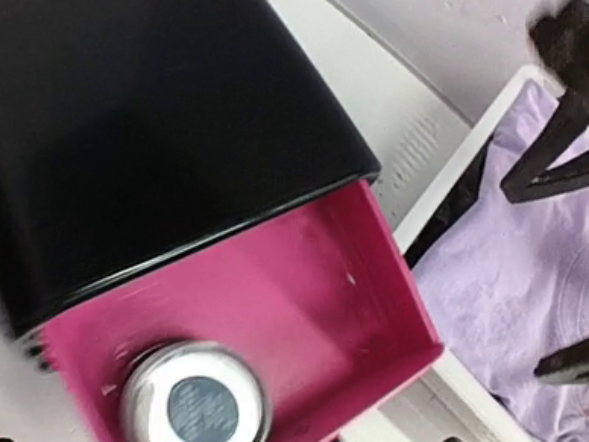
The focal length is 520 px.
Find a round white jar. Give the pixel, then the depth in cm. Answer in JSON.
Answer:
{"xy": [198, 412], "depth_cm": 20.5}

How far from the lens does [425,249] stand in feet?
1.227

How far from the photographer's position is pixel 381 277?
271 mm

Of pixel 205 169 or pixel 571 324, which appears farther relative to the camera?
pixel 571 324

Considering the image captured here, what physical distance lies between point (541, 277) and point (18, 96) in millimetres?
408

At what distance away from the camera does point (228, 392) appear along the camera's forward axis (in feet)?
0.701

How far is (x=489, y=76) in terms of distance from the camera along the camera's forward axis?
0.543 metres

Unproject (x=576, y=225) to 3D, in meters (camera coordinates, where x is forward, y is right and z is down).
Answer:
(0.443, 0.267, 0.006)

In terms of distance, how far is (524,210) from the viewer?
40.6 centimetres

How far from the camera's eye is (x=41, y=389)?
1.015 ft

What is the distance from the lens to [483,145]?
41.5cm

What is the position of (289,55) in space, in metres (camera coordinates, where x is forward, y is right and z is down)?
(0.254, -0.002, -0.083)

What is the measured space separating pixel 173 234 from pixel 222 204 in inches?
0.96

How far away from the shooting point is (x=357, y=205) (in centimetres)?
26.6

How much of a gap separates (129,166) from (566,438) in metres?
0.365

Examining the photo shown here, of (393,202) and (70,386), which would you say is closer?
(70,386)

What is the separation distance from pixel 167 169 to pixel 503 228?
0.280 metres
